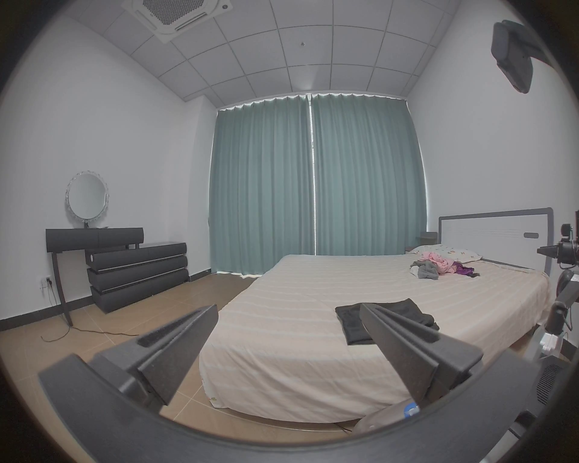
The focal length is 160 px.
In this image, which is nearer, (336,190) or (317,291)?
(317,291)

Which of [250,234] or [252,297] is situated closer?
[252,297]

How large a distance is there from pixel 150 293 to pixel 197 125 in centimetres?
232.5

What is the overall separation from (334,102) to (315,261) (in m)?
2.415

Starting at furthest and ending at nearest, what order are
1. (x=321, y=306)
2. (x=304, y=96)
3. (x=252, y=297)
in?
1. (x=304, y=96)
2. (x=252, y=297)
3. (x=321, y=306)

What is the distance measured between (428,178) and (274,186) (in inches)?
88.21

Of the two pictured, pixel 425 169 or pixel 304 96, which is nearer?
pixel 425 169

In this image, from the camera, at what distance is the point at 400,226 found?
190.5 cm

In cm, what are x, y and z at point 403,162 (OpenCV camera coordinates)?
(166.5, -100.8, 184.8)

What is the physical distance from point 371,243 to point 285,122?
7.142 feet

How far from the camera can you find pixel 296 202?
2120 mm

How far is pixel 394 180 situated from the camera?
6.183 feet

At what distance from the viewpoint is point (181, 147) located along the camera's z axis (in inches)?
73.91

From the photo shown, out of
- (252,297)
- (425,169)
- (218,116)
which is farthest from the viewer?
(218,116)

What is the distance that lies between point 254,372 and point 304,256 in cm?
146.9

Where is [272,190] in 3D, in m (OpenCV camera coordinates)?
(-0.228, -0.574, 2.173)

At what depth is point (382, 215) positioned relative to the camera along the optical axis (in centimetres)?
193.6

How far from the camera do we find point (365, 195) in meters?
1.962

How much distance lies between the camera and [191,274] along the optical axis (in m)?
1.945

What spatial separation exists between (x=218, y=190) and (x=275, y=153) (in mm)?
1048

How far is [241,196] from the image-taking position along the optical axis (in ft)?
7.388

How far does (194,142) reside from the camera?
1883 mm

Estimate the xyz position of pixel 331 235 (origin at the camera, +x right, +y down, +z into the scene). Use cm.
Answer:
(57.9, 5.4, 205.7)
